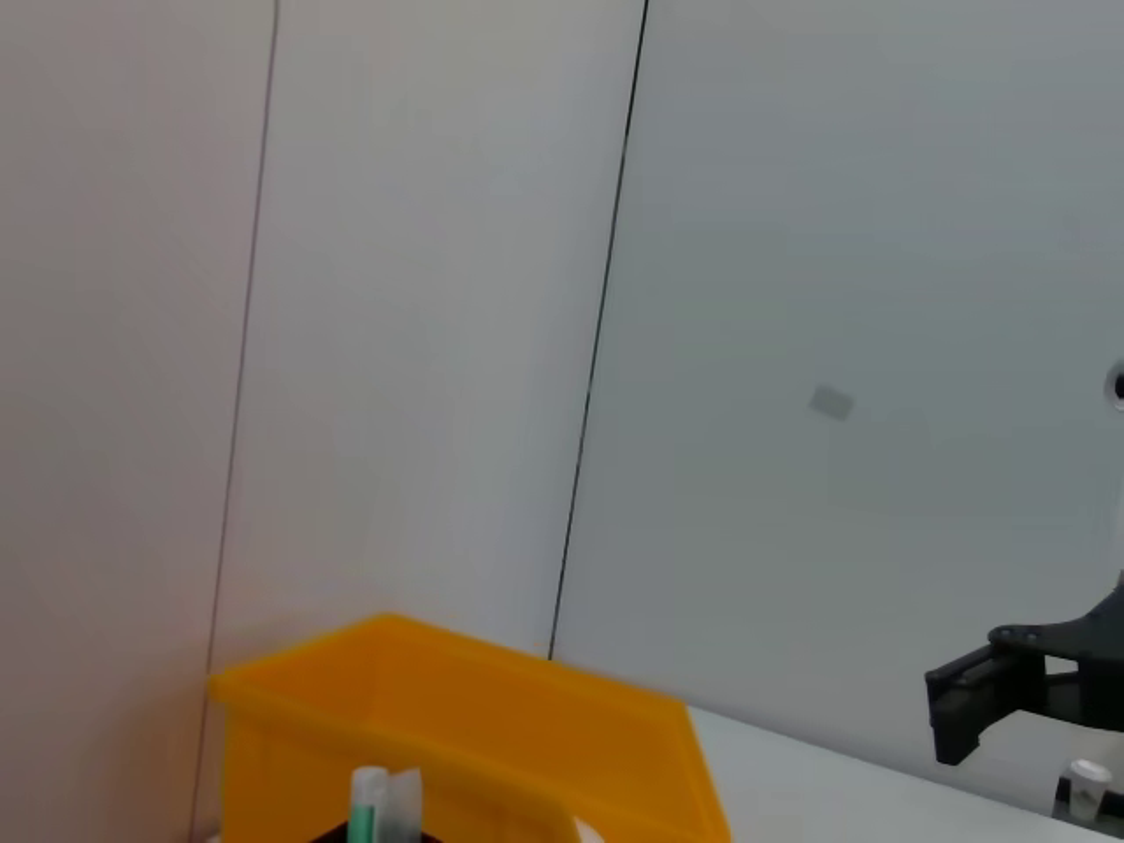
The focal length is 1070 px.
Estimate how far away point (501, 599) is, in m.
0.81
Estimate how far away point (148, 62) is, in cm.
45.4
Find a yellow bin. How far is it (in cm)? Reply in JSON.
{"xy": [459, 720], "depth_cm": 57.3}
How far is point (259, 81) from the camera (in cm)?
50.9
